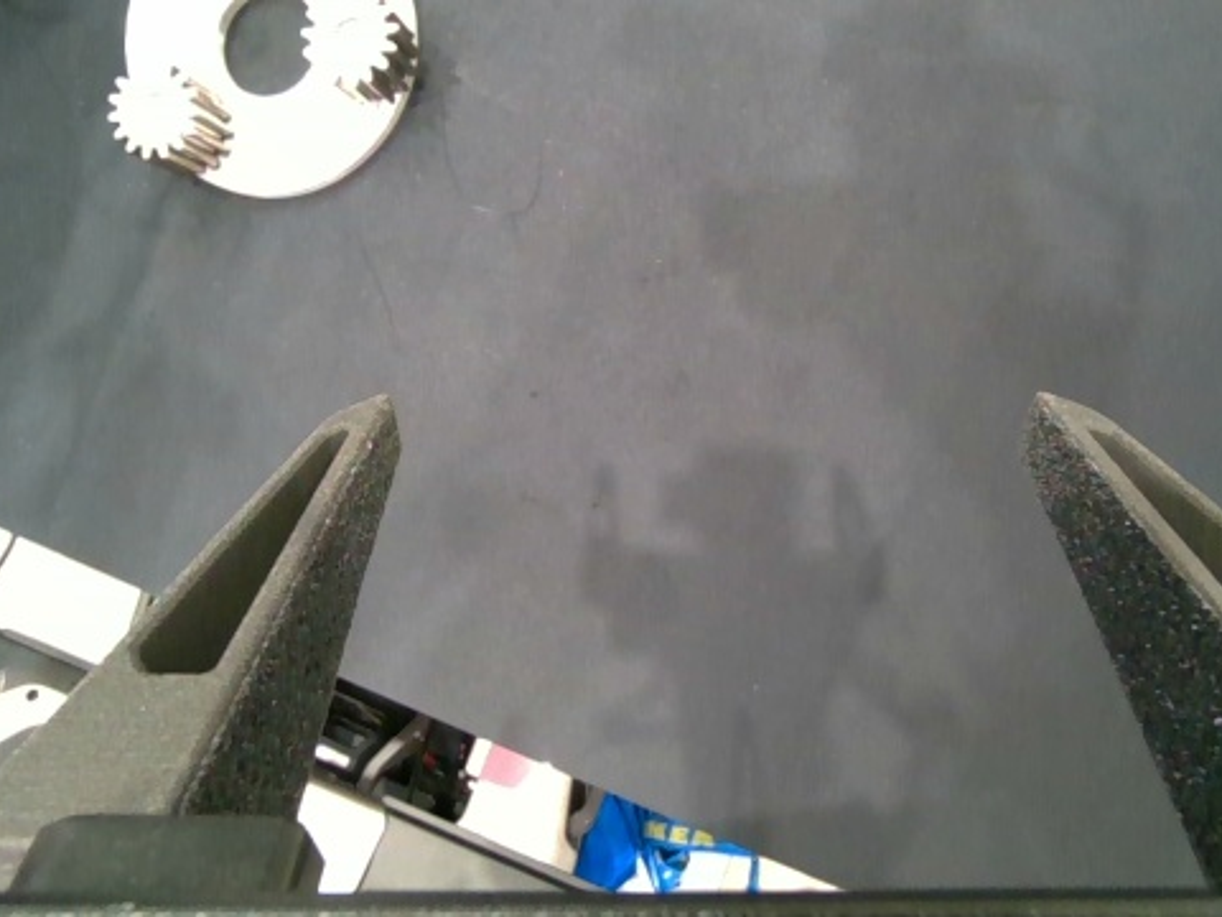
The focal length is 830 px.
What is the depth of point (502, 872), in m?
0.418
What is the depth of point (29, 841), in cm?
6.4
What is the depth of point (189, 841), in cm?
6.4
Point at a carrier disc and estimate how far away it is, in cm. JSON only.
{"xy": [291, 154], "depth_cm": 37.5}
